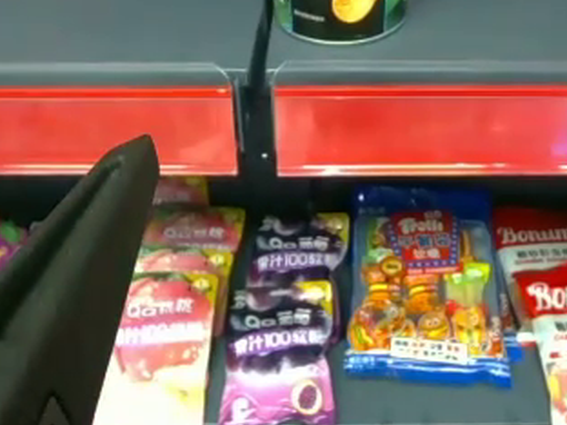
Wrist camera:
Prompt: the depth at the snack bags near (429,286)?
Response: 62.6 cm

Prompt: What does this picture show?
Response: It shows store shelves with red edge strips, colorful bags of candy on the lower shelf, the bottom of a can above, and a dark gripper part at the left.

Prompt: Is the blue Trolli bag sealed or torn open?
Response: The blue Trolli bag looks sealed.

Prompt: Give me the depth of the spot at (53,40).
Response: 29.8 cm

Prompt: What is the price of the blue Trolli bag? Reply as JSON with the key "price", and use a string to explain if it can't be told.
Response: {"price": "can't tell from the photo"}

